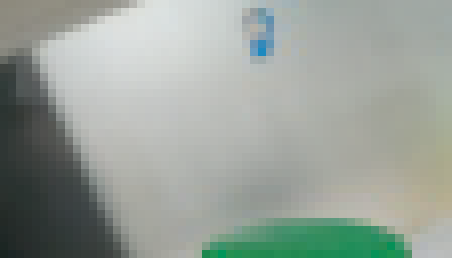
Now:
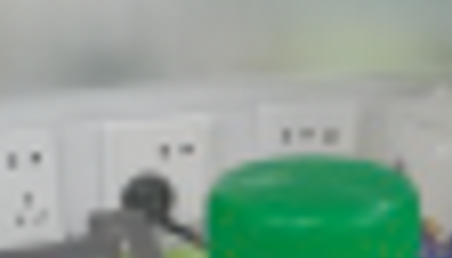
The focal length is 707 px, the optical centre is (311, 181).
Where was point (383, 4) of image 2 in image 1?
out of view
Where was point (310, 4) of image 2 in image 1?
out of view
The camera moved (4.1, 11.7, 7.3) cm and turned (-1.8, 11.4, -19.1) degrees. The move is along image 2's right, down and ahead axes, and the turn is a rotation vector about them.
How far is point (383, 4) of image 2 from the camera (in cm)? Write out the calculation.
Same point in image 1: out of view, so can't triangulate
Depth ≈ 57.2 cm
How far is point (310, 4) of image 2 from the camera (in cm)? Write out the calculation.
Same point in image 1: out of view, so can't triangulate
Depth ≈ 54.8 cm
